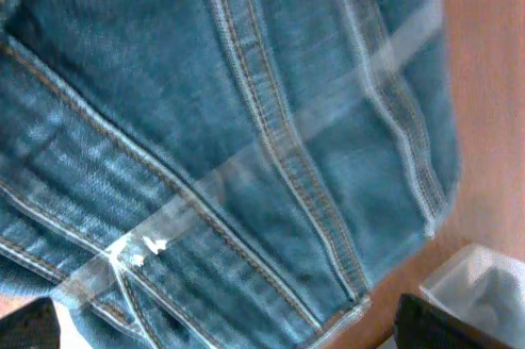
What's the camera depth reading for the garment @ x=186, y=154? Tell me briefly.
Depth: 0.111 meters.

How far must the end effector travel sideways and vertically to aim directly at the garment? Reply in plain English.
Needs 0.012 meters left and 0.034 meters up to point at the garment.

